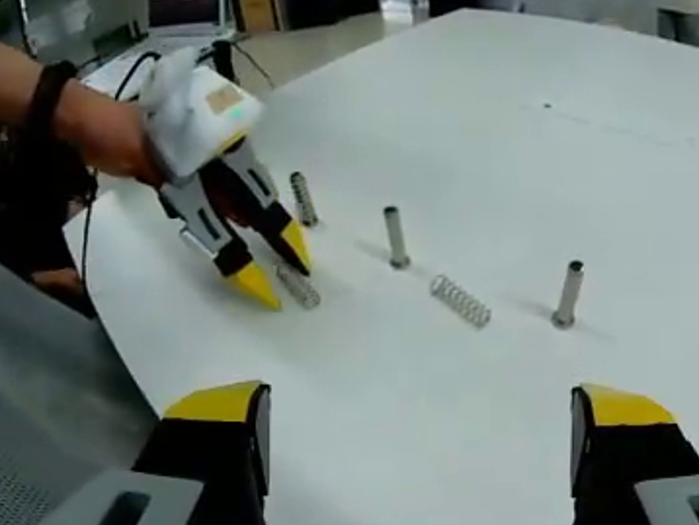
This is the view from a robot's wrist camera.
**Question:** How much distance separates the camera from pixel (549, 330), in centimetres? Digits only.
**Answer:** 26.9

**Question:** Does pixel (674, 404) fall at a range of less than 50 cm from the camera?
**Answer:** yep

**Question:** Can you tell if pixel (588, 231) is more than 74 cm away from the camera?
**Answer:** nope

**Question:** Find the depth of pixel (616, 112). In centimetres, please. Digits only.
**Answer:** 46.6

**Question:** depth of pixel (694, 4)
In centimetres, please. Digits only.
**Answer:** 133.4

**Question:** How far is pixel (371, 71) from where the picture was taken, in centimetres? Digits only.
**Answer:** 72.2

